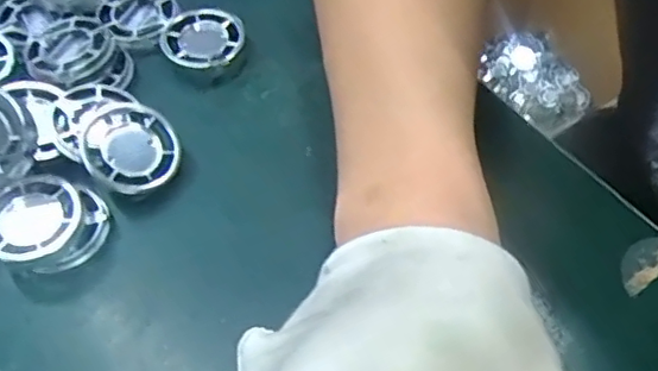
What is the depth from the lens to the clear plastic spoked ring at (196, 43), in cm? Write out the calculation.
Edge pixels: (158, 39), (245, 39)
Actual size parallel to the image plane ≈ 4.2 cm
Size in the image = 245 - 158 = 87 px
Focal length ≈ 690 px
Depth = focal length × actual size / size in the image = 690 × 4.2 / 87 = 33.3 cm
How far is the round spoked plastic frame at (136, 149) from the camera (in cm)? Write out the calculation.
Edge pixels: (79, 149), (182, 149)
Actual size parallel to the image plane ≈ 4.4 cm
Size in the image = 182 - 79 = 103 px
Depth = focal length × actual size / size in the image = 690 × 4.4 / 103 = 29.5 cm
